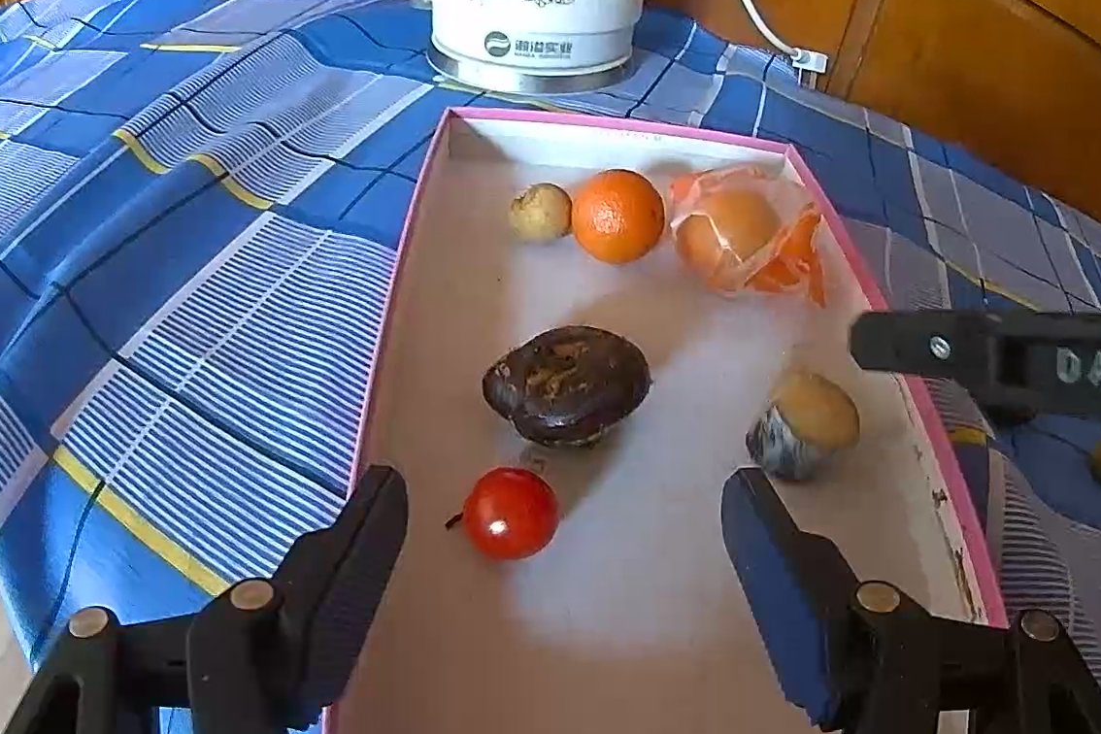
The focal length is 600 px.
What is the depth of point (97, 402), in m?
0.174
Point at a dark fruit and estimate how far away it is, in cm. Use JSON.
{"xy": [565, 384], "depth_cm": 17.0}
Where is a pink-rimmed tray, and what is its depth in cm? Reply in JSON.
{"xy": [393, 341], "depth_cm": 19.1}
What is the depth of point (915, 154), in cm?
41.3
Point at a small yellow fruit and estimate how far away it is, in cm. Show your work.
Pixel: (541, 212)
Edges: (509, 212), (571, 212)
Apparent size = 571 − 509 = 62 px
Actual size ≈ 2.6 cm
Depth = focal length × actual size / apparent size = 600 × 2.6 / 62 = 25.2 cm
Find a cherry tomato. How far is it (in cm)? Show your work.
Pixel: (512, 513)
Edges: (473, 487), (549, 542)
Apparent size = √((549 − 473)² + (542 − 487)²) = 94 px
Actual size ≈ 2.5 cm
Depth = focal length × actual size / apparent size = 600 × 2.5 / 94 = 16.0 cm
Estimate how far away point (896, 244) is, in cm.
30.7
